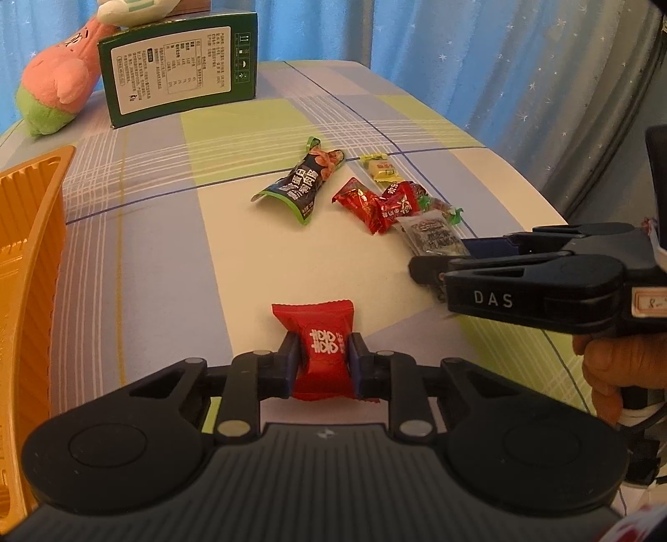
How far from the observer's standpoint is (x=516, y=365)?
0.181 metres

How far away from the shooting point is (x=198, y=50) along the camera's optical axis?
11.53 inches

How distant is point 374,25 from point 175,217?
2.163 ft

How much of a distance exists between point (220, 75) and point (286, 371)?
1.252 feet

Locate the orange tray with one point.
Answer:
(29,234)

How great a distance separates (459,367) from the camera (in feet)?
0.286

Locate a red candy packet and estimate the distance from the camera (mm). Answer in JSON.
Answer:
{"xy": [321, 334], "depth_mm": 148}

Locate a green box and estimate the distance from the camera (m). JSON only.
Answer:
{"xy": [179, 67], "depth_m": 0.298}

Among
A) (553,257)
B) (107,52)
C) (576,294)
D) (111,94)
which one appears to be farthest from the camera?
(111,94)

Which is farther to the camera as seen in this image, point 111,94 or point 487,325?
point 111,94

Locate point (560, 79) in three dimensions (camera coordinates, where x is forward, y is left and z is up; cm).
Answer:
(62.7, -73.4, 57.4)

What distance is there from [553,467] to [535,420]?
0.016 metres

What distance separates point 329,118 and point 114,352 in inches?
13.46

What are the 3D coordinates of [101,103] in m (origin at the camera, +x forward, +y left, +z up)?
(0.363, 0.369, 0.265)

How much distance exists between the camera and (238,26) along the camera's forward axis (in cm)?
29.0

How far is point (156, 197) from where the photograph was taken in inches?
9.37

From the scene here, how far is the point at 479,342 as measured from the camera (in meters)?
0.191

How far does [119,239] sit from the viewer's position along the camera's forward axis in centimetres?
20.6

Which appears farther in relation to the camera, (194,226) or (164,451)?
(194,226)

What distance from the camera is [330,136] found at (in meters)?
0.329
